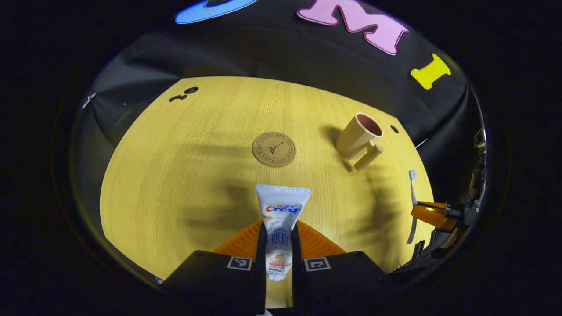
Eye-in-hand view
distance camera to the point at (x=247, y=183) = 231 mm
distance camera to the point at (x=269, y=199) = 109 mm
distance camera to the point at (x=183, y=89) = 351 mm
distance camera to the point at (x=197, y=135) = 263 mm
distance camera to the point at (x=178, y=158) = 225 mm
